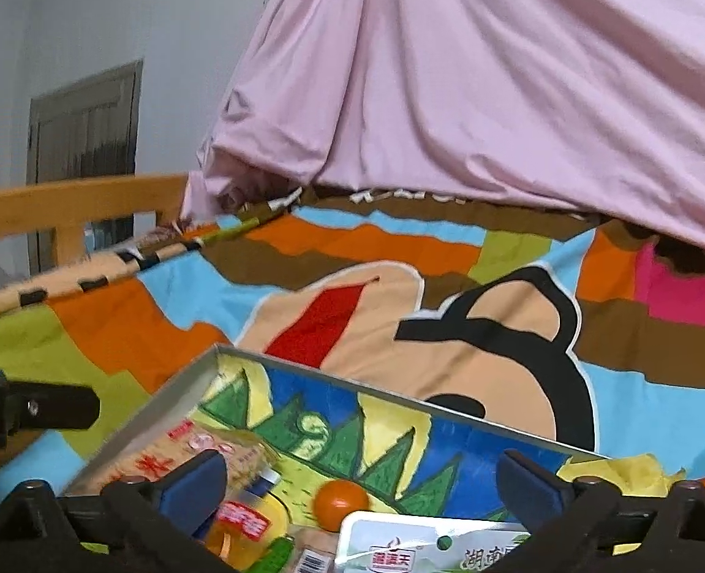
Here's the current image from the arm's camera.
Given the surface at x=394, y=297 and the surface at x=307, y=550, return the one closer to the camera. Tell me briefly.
The surface at x=307, y=550, by the look of it.
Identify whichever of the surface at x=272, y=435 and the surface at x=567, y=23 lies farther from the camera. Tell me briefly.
It would be the surface at x=567, y=23.
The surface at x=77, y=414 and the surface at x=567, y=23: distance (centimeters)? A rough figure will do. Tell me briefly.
Approximately 65 cm.
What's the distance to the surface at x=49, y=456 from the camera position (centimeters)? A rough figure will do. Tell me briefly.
It's about 23 cm away.
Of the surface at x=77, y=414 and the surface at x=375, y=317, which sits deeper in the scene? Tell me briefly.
It's the surface at x=375, y=317.
